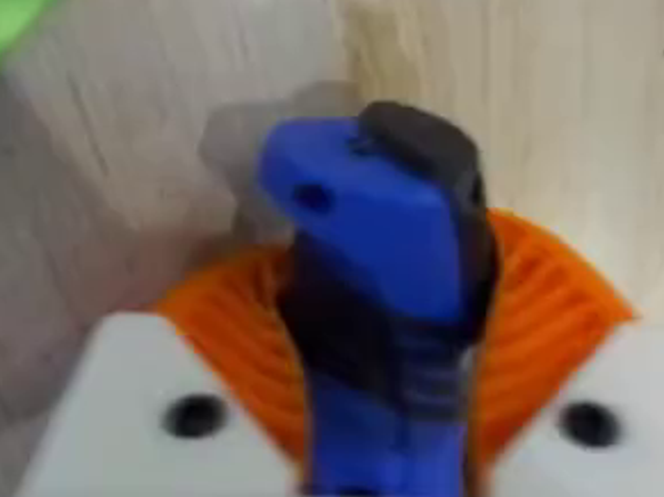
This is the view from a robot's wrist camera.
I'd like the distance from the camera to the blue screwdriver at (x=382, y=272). around 16.3 centimetres
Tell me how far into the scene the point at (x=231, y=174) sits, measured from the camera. around 18.5 centimetres
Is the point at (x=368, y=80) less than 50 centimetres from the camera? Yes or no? yes
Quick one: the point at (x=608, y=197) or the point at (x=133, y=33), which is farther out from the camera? the point at (x=608, y=197)
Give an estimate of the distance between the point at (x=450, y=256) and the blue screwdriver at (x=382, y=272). around 1.4 centimetres
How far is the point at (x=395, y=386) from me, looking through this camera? around 16.7 centimetres
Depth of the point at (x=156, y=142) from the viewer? around 16.9 centimetres
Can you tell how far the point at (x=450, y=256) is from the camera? around 16.0 centimetres
